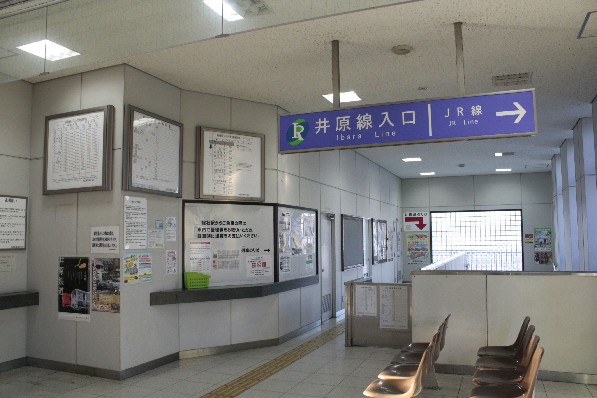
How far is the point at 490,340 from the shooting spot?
428 cm

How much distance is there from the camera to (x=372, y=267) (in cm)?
990

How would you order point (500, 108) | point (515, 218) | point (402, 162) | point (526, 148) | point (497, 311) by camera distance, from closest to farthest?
1. point (500, 108)
2. point (497, 311)
3. point (526, 148)
4. point (402, 162)
5. point (515, 218)

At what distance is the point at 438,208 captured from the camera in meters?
12.8

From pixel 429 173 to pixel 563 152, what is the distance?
4138 millimetres

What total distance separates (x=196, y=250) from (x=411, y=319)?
2.69m

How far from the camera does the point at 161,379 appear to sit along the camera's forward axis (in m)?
4.27

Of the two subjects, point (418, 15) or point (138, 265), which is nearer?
point (418, 15)

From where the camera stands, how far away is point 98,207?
4480mm

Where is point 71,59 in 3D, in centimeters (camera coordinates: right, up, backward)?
(-160, 98, -299)

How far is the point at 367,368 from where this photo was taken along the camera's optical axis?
15.1 feet

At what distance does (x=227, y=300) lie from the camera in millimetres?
5340

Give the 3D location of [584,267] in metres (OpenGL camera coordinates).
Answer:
(4.33, -1.04, -6.45)

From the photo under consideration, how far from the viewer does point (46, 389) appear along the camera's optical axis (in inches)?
157

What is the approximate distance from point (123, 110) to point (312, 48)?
2.06 m

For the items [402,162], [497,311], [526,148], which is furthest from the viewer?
[402,162]

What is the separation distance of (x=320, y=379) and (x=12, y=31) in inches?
155

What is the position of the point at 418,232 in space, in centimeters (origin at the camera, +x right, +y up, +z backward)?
(368, -104, -1305)

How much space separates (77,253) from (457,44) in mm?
4335

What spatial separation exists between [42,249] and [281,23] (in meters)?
3.87

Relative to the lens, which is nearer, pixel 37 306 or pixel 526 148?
pixel 37 306

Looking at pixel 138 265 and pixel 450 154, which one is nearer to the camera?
pixel 138 265

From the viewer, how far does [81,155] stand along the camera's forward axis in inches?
180
